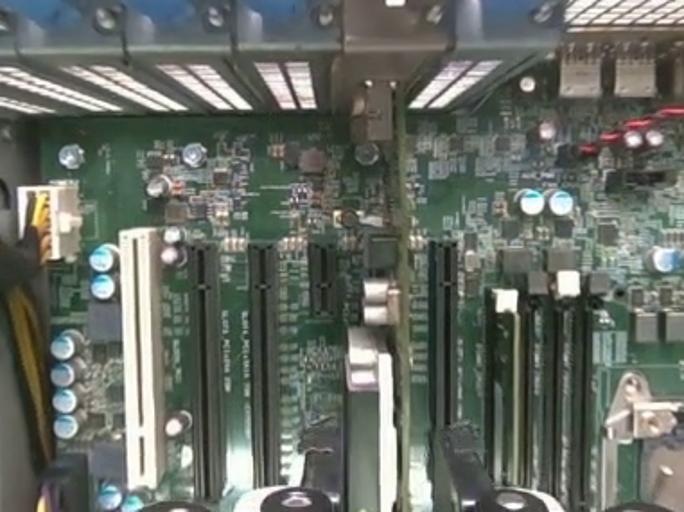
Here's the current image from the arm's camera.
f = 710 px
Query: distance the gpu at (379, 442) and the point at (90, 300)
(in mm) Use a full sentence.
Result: The gpu at (379, 442) and the point at (90, 300) are 119 mm apart.
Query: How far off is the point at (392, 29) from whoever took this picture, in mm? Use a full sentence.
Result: In camera coordinates, the point at (392, 29) has a depth of 131 mm.
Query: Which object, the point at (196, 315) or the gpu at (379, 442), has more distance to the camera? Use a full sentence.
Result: Measured from the camera, the farther of the point at (196, 315) and the gpu at (379, 442) is the point at (196, 315).
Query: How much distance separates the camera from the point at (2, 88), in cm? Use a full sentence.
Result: Relative to the camera, the point at (2, 88) sits at a depth of 17.3 cm.
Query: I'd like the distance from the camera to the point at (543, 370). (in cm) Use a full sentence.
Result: In camera coordinates, the point at (543, 370) has a depth of 24.8 cm.
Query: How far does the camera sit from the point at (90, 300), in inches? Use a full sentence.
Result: The point at (90, 300) has a depth from the camera of 9.5 in.
